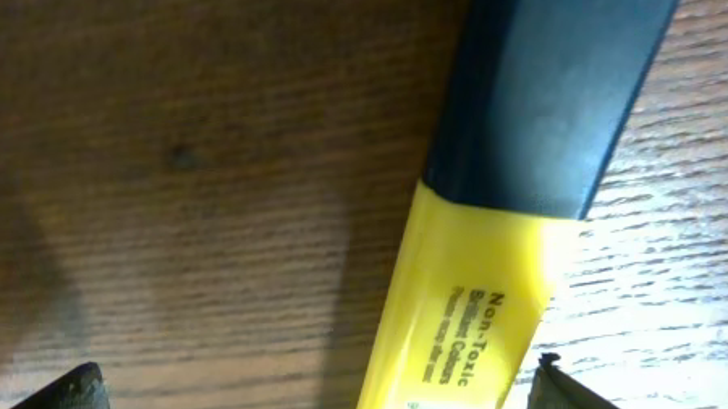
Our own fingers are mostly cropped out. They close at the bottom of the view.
**Question:** Does the highlighter at (x=573, y=7) lie on the left-hand or right-hand side of the gripper?
Options: left | right
**Answer:** right

